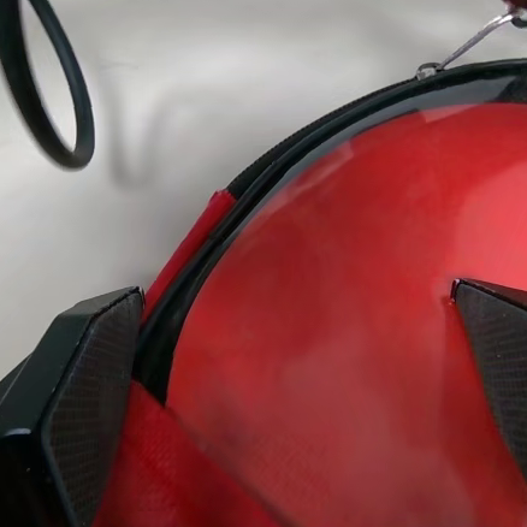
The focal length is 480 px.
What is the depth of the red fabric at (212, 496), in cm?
8.3
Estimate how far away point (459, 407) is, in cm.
9.2
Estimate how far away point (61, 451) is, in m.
0.062
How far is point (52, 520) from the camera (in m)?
0.064
